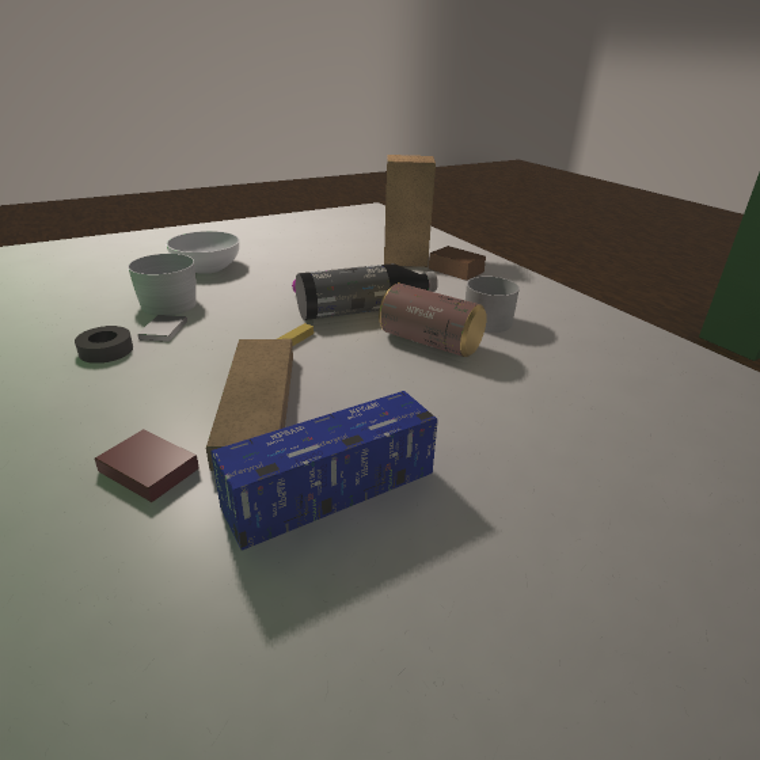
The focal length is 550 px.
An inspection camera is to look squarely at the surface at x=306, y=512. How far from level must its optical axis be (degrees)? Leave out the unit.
0
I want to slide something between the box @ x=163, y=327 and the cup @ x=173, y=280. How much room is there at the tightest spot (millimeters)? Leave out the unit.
13
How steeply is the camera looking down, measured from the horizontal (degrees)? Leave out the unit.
31
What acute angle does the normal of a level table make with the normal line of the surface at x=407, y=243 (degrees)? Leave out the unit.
90
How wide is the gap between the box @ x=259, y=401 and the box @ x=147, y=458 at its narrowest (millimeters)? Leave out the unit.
10
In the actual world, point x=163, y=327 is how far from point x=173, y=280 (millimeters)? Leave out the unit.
71
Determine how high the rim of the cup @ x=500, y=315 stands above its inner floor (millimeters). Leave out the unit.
52
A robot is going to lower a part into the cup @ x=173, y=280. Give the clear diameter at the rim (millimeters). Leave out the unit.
83
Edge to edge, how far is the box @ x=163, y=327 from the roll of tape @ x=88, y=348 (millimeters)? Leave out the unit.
11
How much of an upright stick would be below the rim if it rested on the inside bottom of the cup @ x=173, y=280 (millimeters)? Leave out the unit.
56
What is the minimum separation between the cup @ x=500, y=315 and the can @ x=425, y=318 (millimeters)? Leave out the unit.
35
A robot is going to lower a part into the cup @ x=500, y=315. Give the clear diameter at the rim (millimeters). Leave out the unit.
67
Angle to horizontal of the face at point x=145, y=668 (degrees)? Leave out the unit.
0
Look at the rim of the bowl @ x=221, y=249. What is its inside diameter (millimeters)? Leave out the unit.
110
